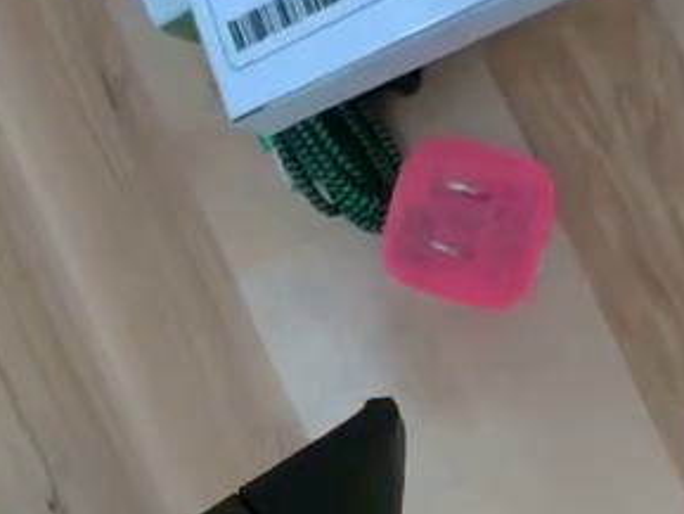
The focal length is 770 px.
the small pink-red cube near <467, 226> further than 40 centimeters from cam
no
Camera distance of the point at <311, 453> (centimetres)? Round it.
around 9 centimeters
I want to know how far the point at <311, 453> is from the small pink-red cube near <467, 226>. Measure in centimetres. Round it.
around 9 centimeters
